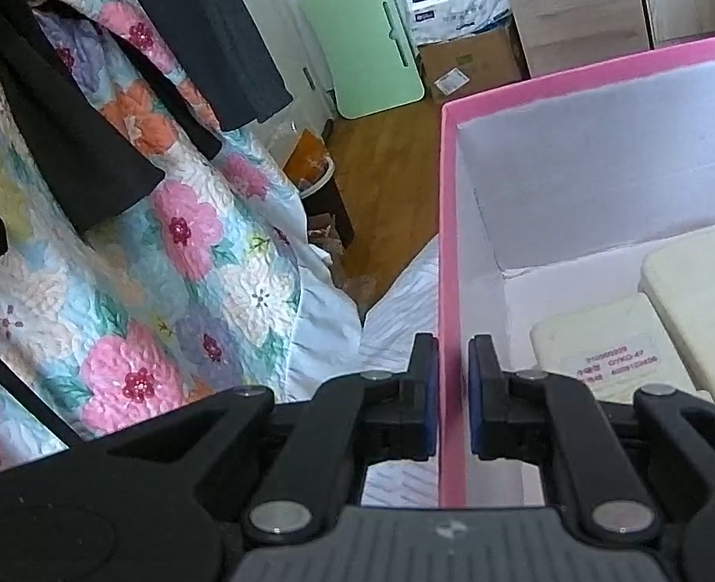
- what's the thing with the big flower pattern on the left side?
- it's a quilted fabric, like a blanket or bedspread, with colorful flowers on it.
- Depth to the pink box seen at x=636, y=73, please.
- 8.8 inches
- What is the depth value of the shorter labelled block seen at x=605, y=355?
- 8.3 inches
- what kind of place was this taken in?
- it looks like a room indoors, maybe in a home, with a wood-look floor.
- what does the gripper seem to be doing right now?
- it looks like it's lined up to grab the edge of an open box, with one jaw on each side of the wall.
